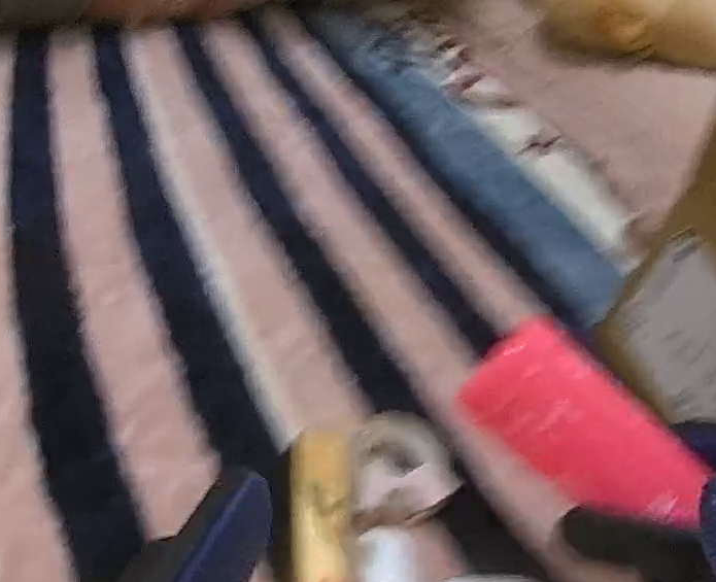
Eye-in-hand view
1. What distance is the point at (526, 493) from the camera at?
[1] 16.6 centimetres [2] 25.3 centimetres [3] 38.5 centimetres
2
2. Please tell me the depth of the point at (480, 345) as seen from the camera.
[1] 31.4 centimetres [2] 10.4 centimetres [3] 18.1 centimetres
1
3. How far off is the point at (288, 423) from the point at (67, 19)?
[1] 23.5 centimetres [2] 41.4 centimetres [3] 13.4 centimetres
2
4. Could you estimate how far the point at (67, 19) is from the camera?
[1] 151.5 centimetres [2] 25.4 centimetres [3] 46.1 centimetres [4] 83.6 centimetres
3
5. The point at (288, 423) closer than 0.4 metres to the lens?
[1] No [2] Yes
2
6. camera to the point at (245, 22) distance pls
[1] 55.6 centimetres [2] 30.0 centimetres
1
